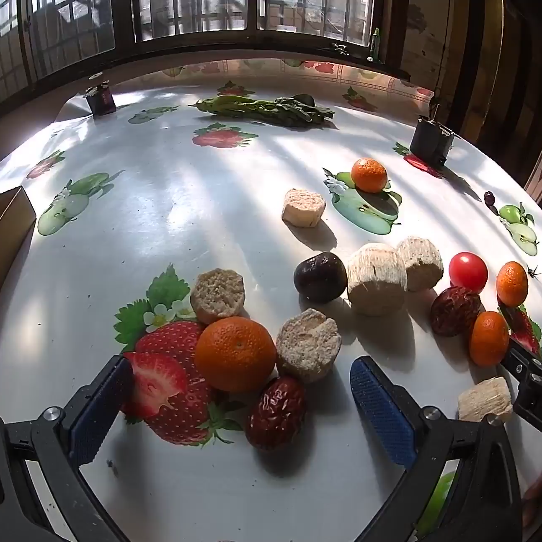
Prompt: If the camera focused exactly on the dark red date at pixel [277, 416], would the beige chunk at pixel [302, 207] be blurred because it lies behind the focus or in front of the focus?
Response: behind the focus

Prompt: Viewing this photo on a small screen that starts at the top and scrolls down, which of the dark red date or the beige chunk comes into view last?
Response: the dark red date

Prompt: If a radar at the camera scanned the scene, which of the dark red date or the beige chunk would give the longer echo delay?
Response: the beige chunk

